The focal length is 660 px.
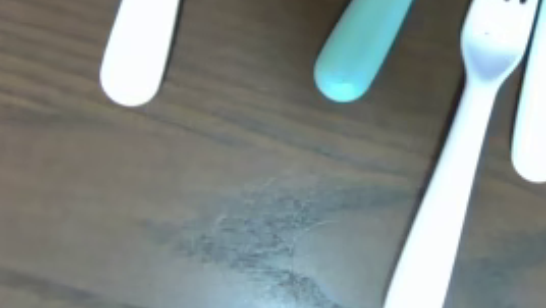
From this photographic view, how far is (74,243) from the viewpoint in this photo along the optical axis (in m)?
0.276

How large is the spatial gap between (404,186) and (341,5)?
0.243 feet

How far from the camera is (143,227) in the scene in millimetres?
271

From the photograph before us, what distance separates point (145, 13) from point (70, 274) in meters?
0.104

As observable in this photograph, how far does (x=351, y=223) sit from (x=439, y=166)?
1.61 inches

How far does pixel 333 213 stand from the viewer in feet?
0.853

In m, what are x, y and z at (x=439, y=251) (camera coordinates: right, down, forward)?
(0.065, 0.038, 0.253)

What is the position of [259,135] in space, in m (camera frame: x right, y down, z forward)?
(-0.004, -0.007, 0.261)

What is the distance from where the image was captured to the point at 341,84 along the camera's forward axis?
251 millimetres

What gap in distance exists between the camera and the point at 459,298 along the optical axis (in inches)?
10.07

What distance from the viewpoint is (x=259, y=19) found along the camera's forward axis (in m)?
0.257

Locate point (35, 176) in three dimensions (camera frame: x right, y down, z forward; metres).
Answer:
(-0.088, 0.008, 0.276)

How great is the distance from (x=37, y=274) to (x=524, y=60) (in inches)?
8.09

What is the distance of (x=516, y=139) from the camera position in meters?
0.244

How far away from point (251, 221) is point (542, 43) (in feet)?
0.432

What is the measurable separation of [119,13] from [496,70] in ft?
0.471

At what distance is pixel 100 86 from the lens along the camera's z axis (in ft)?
0.882

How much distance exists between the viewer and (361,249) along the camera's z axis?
10.22 inches
